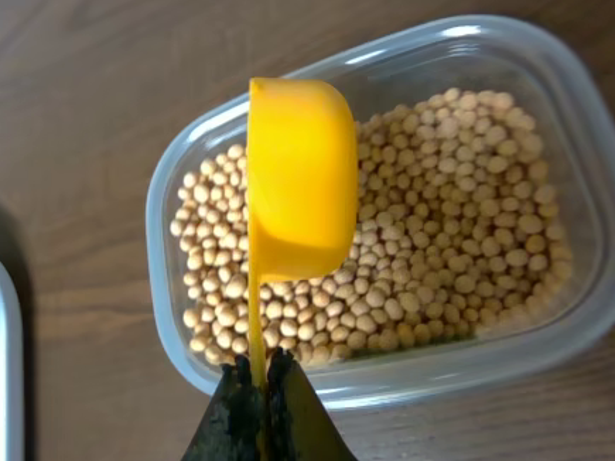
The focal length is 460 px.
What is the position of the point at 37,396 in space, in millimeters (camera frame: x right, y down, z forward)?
(-172, 106, 270)

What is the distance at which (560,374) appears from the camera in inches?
7.66

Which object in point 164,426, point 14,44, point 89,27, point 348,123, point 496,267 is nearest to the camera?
point 348,123

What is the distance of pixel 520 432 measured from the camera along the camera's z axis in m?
0.193

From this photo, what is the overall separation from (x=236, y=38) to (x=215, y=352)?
0.676ft

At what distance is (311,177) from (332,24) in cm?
18.2

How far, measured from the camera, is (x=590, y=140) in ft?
0.457

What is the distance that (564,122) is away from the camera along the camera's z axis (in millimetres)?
144

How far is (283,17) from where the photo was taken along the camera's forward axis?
27.9 centimetres

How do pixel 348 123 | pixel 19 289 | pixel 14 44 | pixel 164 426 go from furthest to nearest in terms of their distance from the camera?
pixel 14 44, pixel 19 289, pixel 164 426, pixel 348 123

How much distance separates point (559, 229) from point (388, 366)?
7.6cm

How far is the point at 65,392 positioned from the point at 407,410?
0.202m

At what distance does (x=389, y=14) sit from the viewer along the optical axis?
0.845 feet

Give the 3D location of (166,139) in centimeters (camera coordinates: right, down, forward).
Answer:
(-9.1, -5.9, 28.6)

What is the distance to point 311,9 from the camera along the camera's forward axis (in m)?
0.275

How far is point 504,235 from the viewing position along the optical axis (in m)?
0.174

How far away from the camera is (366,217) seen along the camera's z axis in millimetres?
192

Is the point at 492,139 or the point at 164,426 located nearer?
the point at 492,139

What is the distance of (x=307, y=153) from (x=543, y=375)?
0.475ft

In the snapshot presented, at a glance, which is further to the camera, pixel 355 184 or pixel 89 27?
pixel 89 27

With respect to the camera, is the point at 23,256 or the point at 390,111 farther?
the point at 23,256

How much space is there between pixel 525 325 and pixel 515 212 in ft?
0.144

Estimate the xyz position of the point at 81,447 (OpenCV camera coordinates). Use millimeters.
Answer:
(-133, 128, 252)
